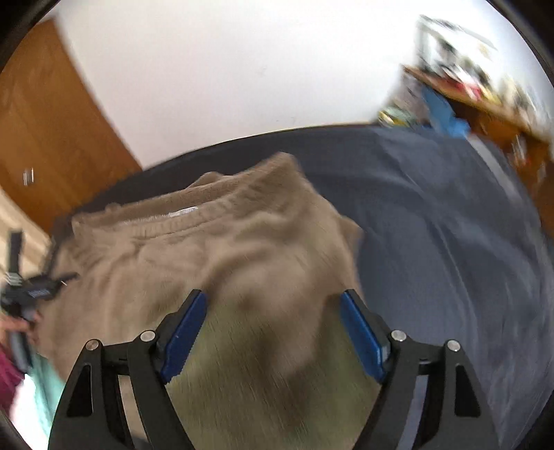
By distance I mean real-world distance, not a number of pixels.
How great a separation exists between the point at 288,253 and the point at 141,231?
0.165 meters

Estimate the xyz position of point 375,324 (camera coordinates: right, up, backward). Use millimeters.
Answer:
(44, -38, -79)

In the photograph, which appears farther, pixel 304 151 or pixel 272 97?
pixel 272 97

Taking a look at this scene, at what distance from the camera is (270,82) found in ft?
3.201

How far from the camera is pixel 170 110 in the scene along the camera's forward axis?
102.6 cm

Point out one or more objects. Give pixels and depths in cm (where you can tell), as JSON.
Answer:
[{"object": "trousers", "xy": [208, 262], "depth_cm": 15.6}, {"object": "dark sheet", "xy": [450, 249]}]

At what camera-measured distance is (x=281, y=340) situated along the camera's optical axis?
0.114m

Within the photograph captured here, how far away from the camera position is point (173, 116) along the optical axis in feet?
3.502

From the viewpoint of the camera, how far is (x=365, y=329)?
78 millimetres

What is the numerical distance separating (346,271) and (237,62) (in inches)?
48.09

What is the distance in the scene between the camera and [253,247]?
15.7 cm

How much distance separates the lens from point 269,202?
18.5 centimetres

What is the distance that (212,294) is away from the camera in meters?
0.138

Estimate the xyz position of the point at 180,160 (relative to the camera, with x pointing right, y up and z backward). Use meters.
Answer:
(-0.141, 0.113, -0.287)

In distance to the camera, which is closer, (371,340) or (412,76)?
(371,340)

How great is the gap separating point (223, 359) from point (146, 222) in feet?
0.567

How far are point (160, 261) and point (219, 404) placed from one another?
129 millimetres

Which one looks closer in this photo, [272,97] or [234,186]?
[234,186]
